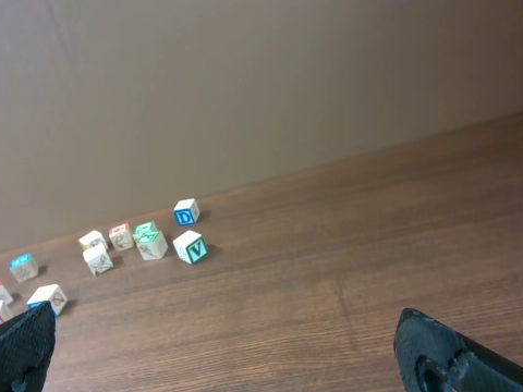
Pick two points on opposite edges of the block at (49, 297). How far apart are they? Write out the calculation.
Physical span ~ 4.1 cm
Edges: (34, 293), (66, 303)
Span in the image = sqrt((66 - 34)**2 + (303 - 293)**2) = 34 px
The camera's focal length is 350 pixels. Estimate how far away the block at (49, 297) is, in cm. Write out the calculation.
Distance from the camera = focal length * physical span / span in the image = 350 * 4.1 / 34 = 42.2 cm
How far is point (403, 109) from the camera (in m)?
0.575
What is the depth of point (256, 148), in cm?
60.5
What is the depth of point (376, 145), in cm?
60.1
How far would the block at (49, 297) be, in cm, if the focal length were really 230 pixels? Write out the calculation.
Distance from the camera = focal length * physical span / span in the image = 230 * 4.1 / 34 = 27.7 cm
